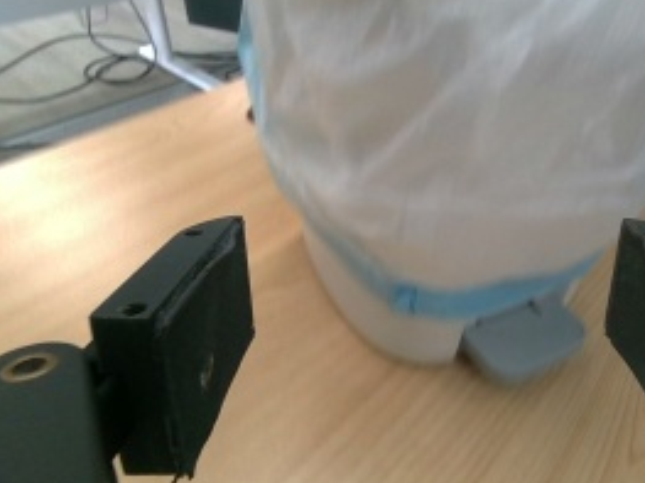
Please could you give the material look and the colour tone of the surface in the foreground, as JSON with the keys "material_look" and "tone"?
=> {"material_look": "wood grain", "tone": "light brown"}
What's the depth of the bagged bin at (491, 114) in this frame?
=> About 6.5 inches
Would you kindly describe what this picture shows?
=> A pale pedal bin with a translucent white bag with a blue band draped over it stands on a wooden surface, with black gripper jaws at the left and right edges and cables on the floor behind.
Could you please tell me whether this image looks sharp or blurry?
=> The image looks rather soft and blurry overall.
Roughly how far is the spot at pixel (540, 8) from the spot at pixel (408, 378) in the actual scene?
=> About 8.3 inches
Determine the additional camera distance of the spot at pixel (491, 72) over the spot at pixel (131, 361).
=> About 3.2 inches
What's the camera's distance to the spot at pixel (197, 283)?
=> About 3.4 inches
